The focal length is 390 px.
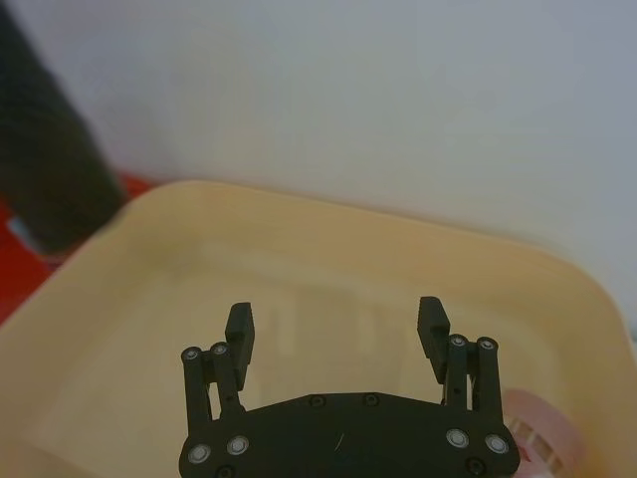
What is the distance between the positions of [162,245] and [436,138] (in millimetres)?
243

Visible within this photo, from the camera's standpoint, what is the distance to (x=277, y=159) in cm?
30.3

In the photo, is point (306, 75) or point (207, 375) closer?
point (207, 375)

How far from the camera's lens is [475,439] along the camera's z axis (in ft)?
0.325

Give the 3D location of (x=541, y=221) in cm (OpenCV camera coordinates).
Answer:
(15.2, -1.2, 26.7)

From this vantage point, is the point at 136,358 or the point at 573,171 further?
the point at 136,358

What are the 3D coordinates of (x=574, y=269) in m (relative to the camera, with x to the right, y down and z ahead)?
(0.163, 0.019, 0.248)

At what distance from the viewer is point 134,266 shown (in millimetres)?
321

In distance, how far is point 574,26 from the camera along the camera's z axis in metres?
0.185

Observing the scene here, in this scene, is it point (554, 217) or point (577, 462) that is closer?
point (577, 462)

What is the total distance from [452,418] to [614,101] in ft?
0.639

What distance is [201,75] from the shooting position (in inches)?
10.71

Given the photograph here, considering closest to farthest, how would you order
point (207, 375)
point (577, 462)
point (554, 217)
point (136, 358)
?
point (207, 375) < point (577, 462) < point (554, 217) < point (136, 358)

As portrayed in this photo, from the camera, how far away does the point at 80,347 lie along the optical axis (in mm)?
285

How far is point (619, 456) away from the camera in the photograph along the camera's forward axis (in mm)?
206

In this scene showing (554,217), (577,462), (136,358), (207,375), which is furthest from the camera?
(136,358)

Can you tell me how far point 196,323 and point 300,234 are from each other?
0.113 meters

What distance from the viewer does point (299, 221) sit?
32.1 cm

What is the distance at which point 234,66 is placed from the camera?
0.842ft

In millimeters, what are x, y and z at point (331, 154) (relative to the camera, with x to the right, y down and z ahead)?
(8, -61, 282)

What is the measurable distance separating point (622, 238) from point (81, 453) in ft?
1.255

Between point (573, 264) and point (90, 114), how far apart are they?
0.400 metres

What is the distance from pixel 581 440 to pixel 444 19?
254 mm
